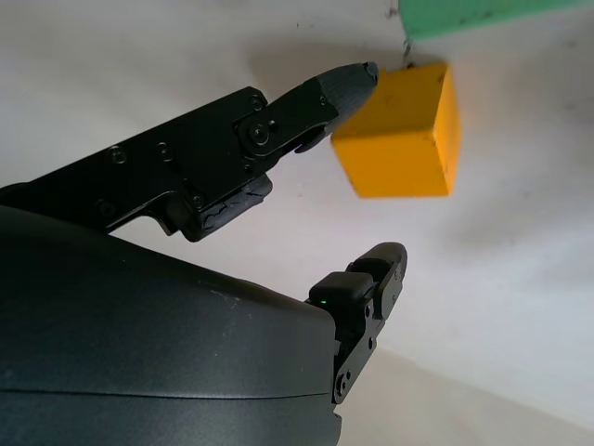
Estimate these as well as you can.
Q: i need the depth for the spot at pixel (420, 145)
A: Approx. 0.152 m
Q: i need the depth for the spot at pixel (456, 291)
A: Approx. 0.368 m
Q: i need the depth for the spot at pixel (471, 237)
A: Approx. 0.285 m
